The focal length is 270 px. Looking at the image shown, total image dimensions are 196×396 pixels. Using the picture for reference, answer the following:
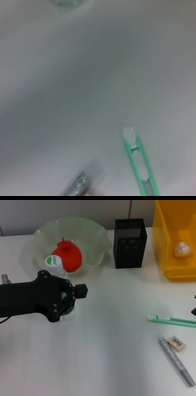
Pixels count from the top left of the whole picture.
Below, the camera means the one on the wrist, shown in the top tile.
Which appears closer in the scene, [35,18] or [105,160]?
[105,160]

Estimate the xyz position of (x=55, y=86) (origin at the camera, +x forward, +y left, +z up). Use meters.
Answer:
(0.313, 0.049, 0.013)

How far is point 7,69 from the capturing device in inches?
13.08

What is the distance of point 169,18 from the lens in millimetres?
320

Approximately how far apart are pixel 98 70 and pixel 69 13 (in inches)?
3.63

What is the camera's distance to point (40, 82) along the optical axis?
1.044 ft

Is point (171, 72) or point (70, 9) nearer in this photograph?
point (171, 72)

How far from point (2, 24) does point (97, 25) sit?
0.416ft

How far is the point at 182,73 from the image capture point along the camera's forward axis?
29.3cm

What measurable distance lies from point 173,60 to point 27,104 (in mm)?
171

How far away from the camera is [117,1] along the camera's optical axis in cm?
34.1

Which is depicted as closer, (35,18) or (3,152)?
(3,152)

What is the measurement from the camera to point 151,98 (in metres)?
0.289

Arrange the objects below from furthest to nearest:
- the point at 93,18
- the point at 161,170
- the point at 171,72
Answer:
the point at 93,18 → the point at 171,72 → the point at 161,170

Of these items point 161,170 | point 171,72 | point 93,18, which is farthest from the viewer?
point 93,18

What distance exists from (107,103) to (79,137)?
47 millimetres

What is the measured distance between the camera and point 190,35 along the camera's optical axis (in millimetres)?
308

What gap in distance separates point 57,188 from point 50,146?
0.044 m

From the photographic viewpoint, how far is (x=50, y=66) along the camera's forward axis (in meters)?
0.324

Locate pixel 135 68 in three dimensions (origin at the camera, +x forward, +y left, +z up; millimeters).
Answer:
(305, -43, 34)

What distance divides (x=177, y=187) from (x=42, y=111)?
0.162m

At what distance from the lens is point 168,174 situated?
0.259 meters

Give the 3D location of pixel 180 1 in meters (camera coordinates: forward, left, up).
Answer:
(0.325, -0.099, 0.116)
